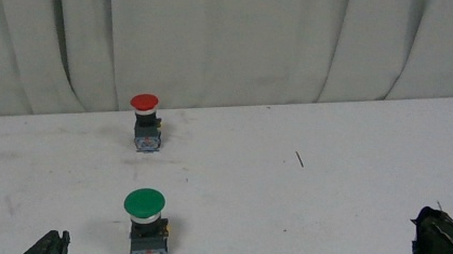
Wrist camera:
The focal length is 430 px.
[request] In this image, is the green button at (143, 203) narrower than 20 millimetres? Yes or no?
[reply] No.
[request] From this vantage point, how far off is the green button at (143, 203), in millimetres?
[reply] Approximately 394 millimetres.
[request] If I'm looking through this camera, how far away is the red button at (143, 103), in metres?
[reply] The depth is 0.577 metres.
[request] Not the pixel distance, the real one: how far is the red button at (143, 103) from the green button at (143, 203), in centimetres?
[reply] That's roughly 21.2 centimetres.
